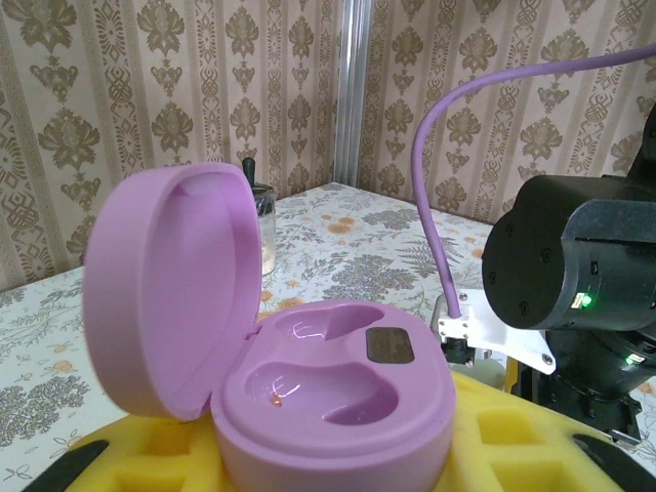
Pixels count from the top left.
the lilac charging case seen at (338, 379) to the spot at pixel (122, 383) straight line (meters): 0.034
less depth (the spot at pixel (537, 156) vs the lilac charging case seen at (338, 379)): lilac charging case seen at (338, 379)
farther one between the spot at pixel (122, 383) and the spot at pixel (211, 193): spot at pixel (211, 193)
